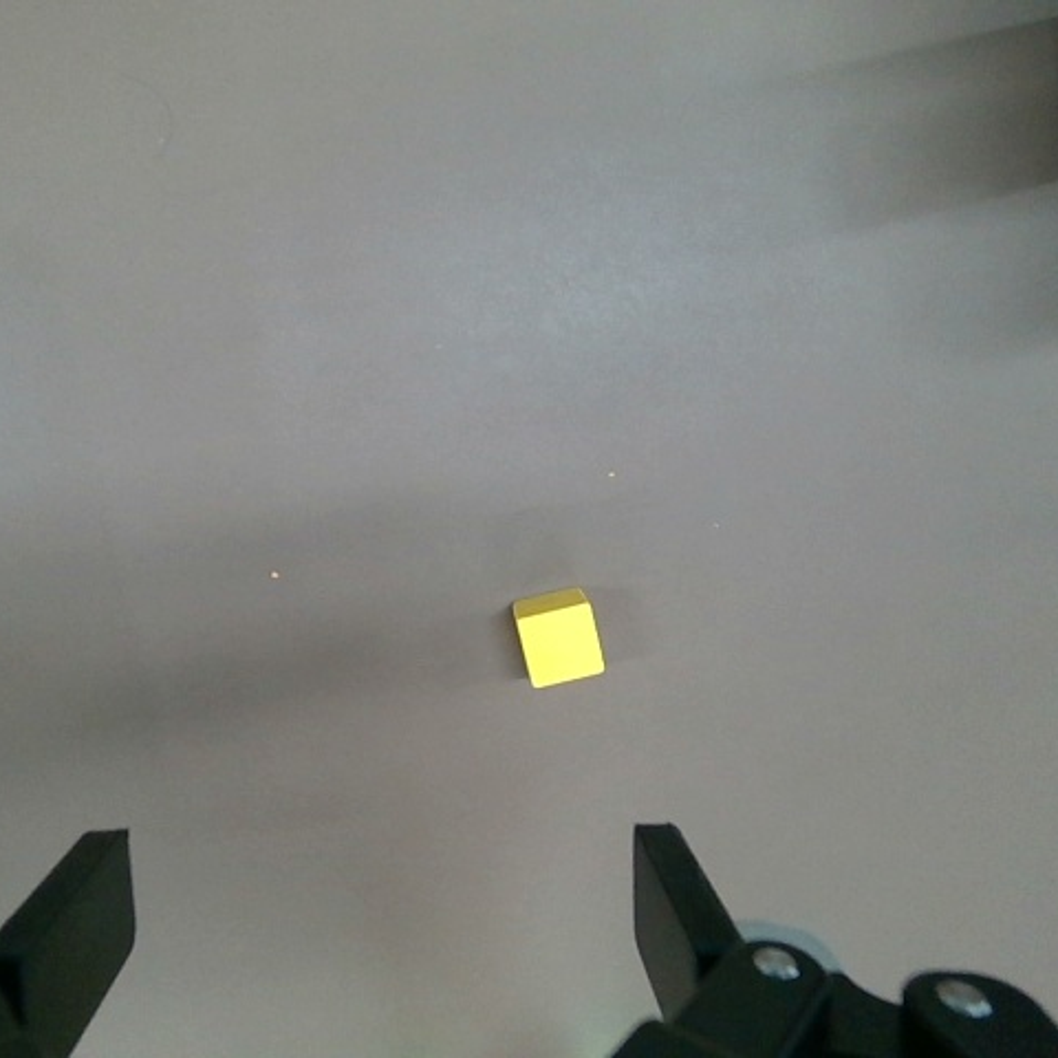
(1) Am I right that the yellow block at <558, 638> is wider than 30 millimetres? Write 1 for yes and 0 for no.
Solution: 1
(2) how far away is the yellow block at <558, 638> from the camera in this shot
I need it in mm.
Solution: Somewhere near 557 millimetres.
